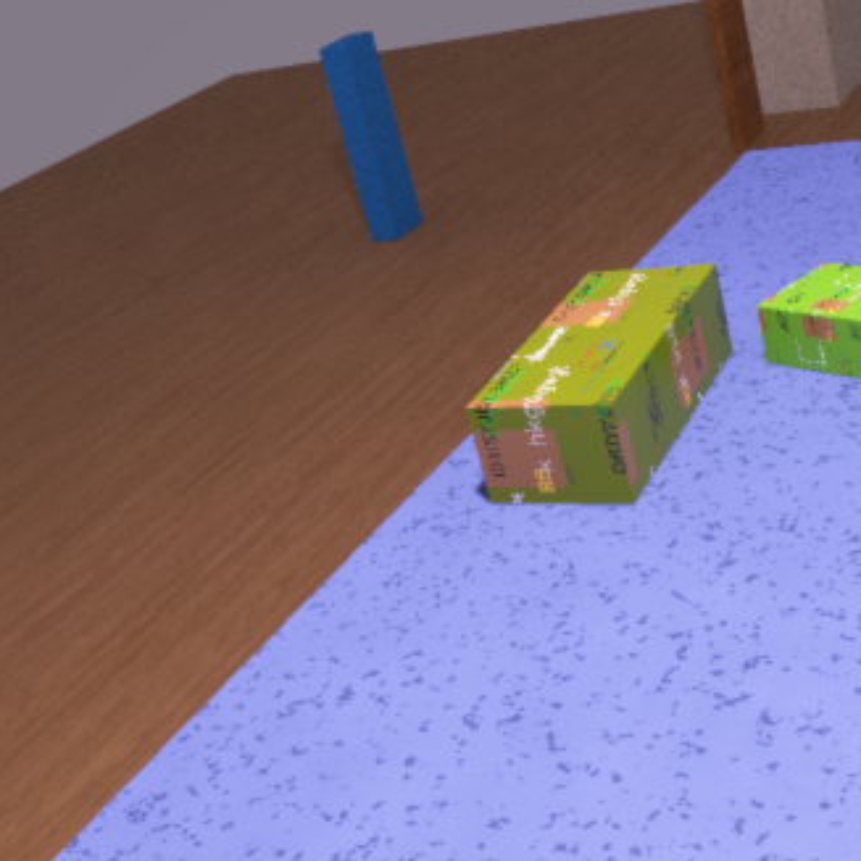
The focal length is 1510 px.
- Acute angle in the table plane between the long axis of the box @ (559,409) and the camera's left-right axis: 63 deg
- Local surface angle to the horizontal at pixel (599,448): 90 deg
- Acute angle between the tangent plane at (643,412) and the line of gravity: 0 deg
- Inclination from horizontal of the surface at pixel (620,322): 0 deg
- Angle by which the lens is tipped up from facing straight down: 67 deg
